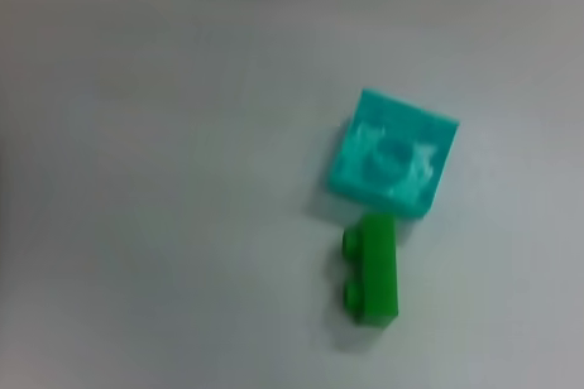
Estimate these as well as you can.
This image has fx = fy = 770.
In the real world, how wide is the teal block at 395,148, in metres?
0.031m
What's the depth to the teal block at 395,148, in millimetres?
234mm
